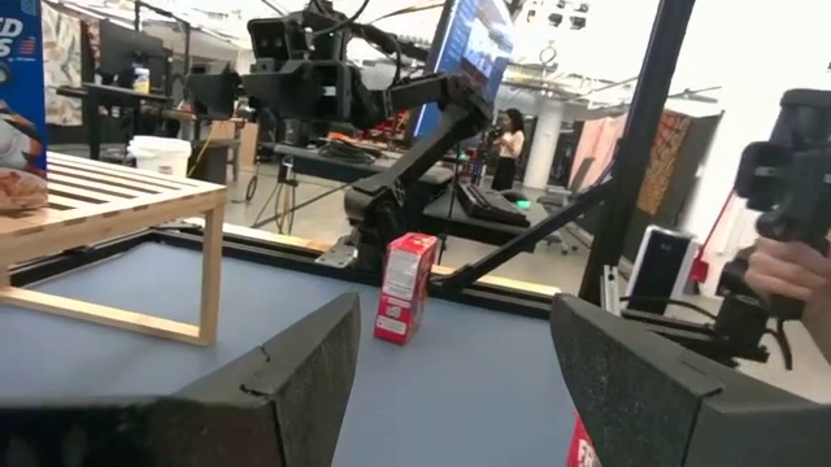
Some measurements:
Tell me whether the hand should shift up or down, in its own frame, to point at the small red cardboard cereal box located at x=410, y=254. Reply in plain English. In the gripper's own frame, pointing straight at the small red cardboard cereal box located at x=410, y=254 requires the gripper to move down.
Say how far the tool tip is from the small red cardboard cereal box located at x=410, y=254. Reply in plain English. Straight-line range from the fingertips to the small red cardboard cereal box located at x=410, y=254: 37.3 centimeters.
